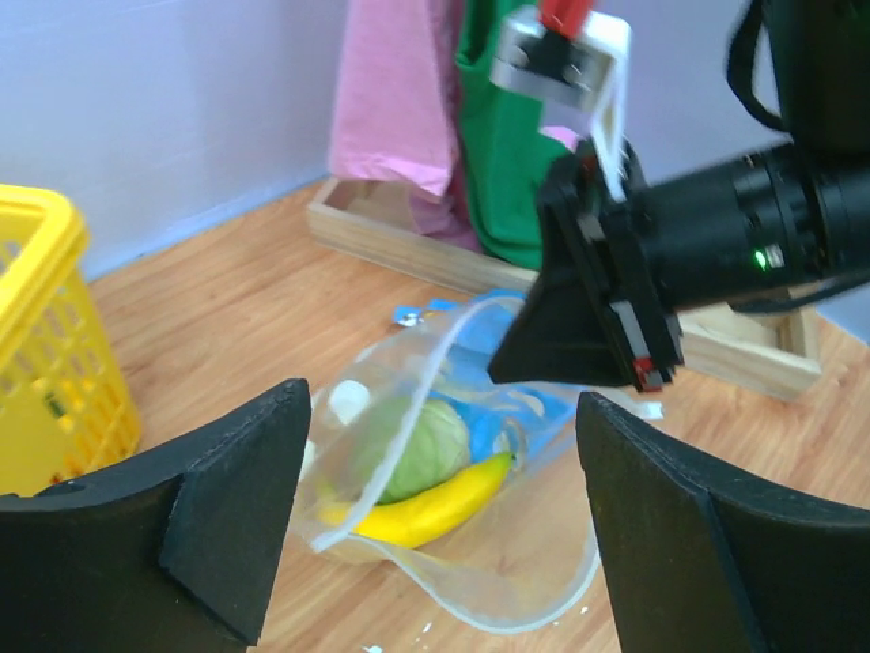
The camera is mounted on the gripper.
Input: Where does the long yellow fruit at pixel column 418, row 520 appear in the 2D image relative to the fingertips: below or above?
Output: below
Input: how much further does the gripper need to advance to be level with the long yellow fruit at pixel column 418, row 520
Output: 0.057m
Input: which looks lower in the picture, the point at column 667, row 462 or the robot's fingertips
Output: the point at column 667, row 462
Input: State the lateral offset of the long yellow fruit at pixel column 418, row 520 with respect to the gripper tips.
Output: 0.019m to the left
